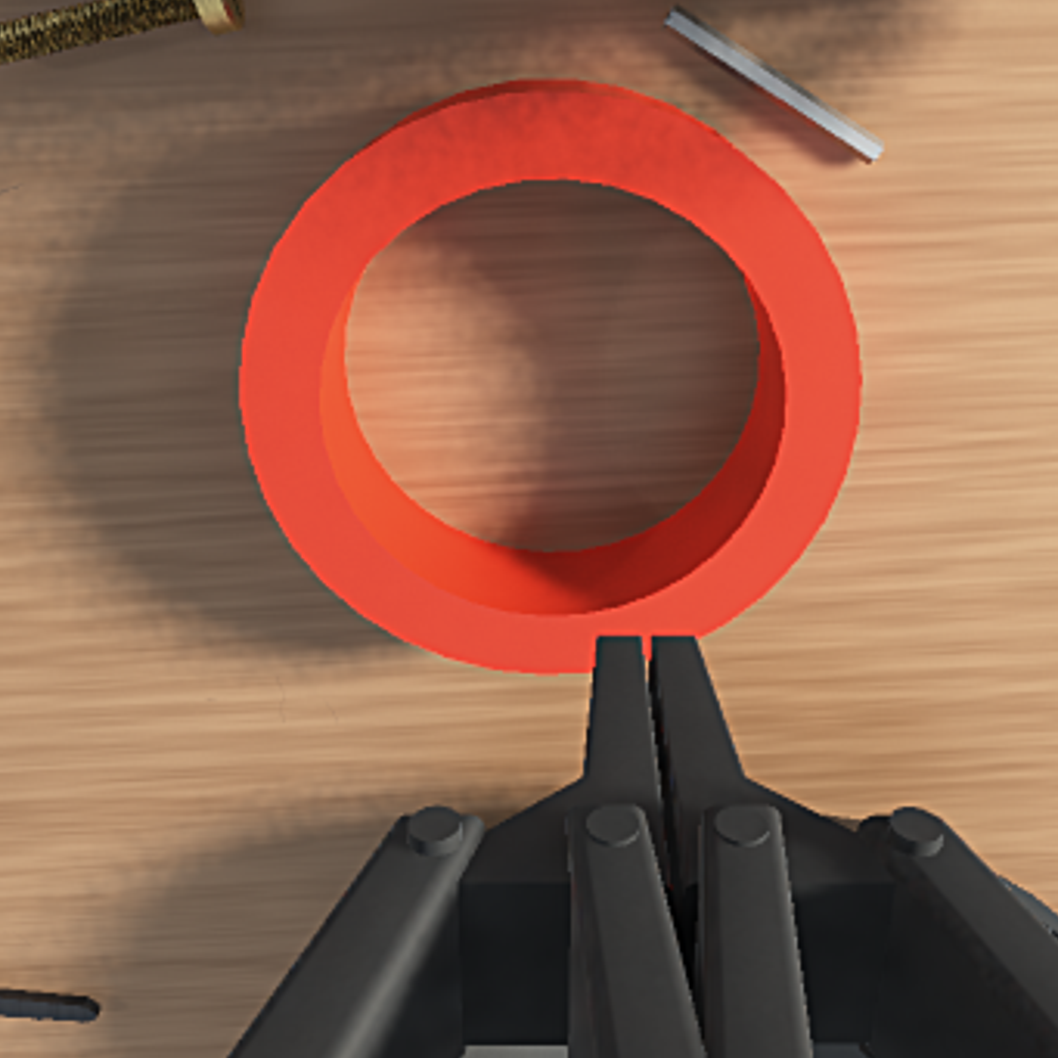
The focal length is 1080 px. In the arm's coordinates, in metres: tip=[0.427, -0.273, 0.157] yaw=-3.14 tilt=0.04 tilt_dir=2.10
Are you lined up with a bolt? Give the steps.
Bolt: at (116, 17)
Spot straight below the gripper: (607, 443)
Gap right in the image ≈ -0.077 m
Gap up in the image ≈ 0.073 m
Image right, in the arm's axes = (cos(yaw), sin(yaw)) = (cos(-3.14), sin(-3.14)) = (-1.000, -0.002)
Image up, in the arm's axes = (-sin(yaw), cos(yaw)) = (0.002, -1.000)
Move = gap right × image right + gap up × image up = -0.077 × (-1.000, -0.002) + 0.073 × (0.002, -1.000) = (0.077, -0.073) m
Goal = tip + move = (0.427, -0.273) + (0.077, -0.073) = (0.504, -0.346) m
Distance to move = √(0.077² + (-0.073)²) = 0.106 m
Lined up (within 0.02 m)? 0.106 ≥ 0.02, so no
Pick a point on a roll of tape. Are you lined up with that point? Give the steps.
Roll of tape: at (532, 587)
Spot straight below the gripper: (607, 443)
Gap right in the image ≈ -0.014 m
Gap up in the image ≈ -0.023 m
Image right, in the arm's axes = (cos(yaw), sin(yaw)) = (cos(-3.14), sin(-3.14)) = (-1.000, -0.002)
Image up, in the arm's axes = (-sin(yaw), cos(yaw)) = (0.002, -1.000)
Move = gap right × image right + gap up × image up = -0.014 × (-1.000, -0.002) + (-0.023) × (0.002, -1.000) = (0.014, 0.023) m
Goal = tip + move = (0.427, -0.273) + (0.014, 0.023) = (0.441, -0.250) m
Distance to move = √(0.014² + 0.023²) = 0.027 m
Lined up (within 0.02 m)? 0.027 ≥ 0.02, so no
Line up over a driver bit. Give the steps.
Driver bit: at (771, 85)
Spot straight below the gripper: (607, 443)
Gap right in the image ≈ 0.025 m
Gap up in the image ≈ 0.065 m
Image right, in the arm's axes = (cos(yaw), sin(yaw)) = (cos(-3.14), sin(-3.14)) = (-1.000, -0.002)
Image up, in the arm's axes = (-sin(yaw), cos(yaw)) = (0.002, -1.000)
Move = gap right × image right + gap up × image up = 0.025 × (-1.000, -0.002) + 0.065 × (0.002, -1.000) = (-0.025, -0.065) m
Goal = tip + move = (0.427, -0.273) + (-0.025, -0.065) = (0.402, -0.338) m
Distance to move = √((-0.025)² + (-0.065)²) = 0.070 m
Lined up before moving (within 0.02 m)? 0.070 ≥ 0.02, so no
